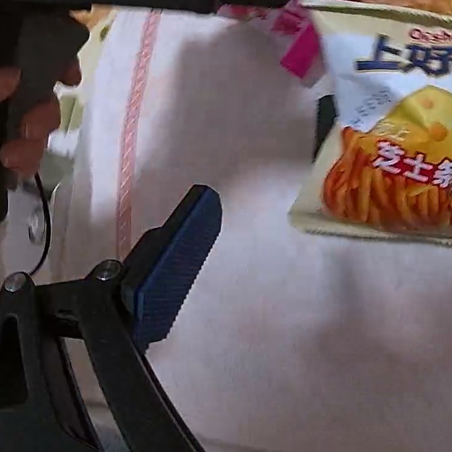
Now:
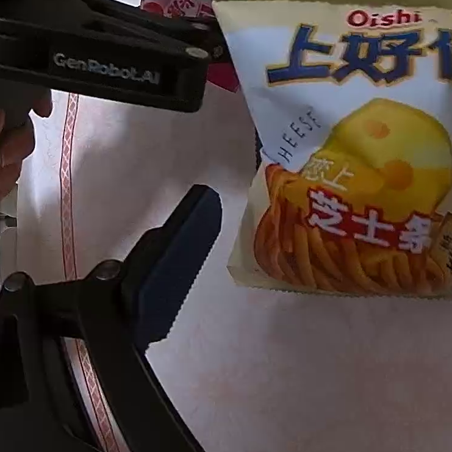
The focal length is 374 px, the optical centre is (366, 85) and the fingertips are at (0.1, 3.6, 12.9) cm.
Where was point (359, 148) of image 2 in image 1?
[415, 115]
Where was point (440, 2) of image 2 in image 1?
out of view
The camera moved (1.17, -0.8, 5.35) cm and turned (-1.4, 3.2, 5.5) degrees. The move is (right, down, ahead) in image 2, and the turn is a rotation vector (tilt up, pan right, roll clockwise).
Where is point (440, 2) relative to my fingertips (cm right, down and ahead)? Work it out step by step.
In image 1: out of view, so can't triangulate
Estimated depth ≈ 12.2 cm
Right of the camera = (x − centre x) × depth ÷ focal length = (440 − 366) × 12.2 ÷ 374 = 2.4 cm
Down from the camera = (y − centre y) × depth ÷ focal length = (2 − 85) × 12.2 ÷ 374 = -2.7 cm
Offset = (right, down, depth) − fingertips = (2.4, -2.7, 12.2) − (0.1, 3.6, 12.9) = (2.3, -6.3, -0.7) cm
Would the fingertips close on that exact spot? no
